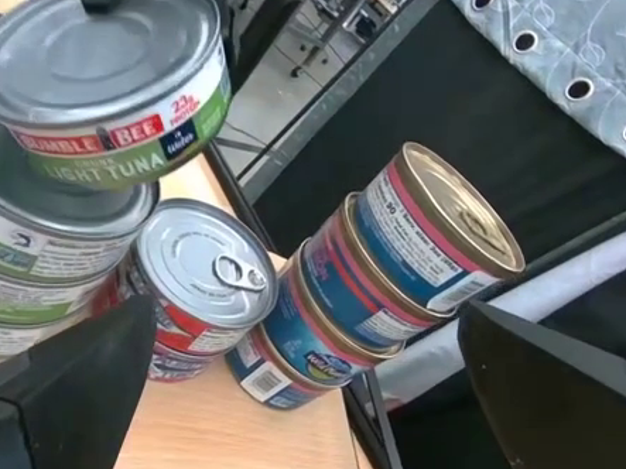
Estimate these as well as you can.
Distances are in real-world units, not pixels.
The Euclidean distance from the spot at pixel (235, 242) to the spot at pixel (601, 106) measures 1.114 m.
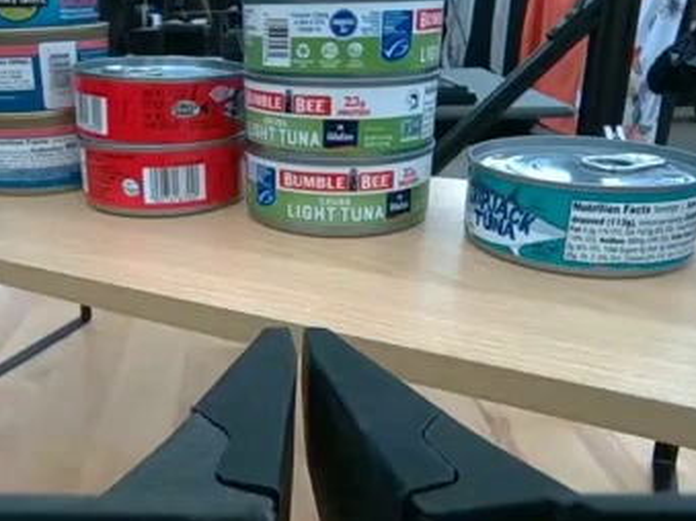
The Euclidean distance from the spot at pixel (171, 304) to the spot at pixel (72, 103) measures 0.165 m.
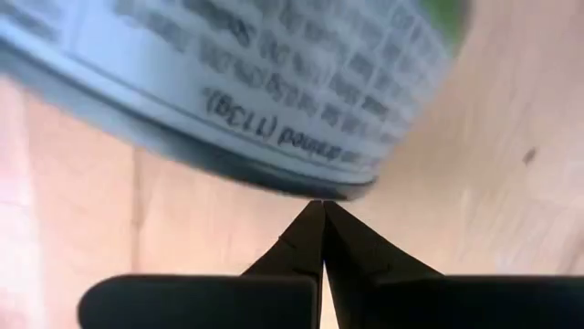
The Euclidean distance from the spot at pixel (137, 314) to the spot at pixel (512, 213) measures 0.132 m.
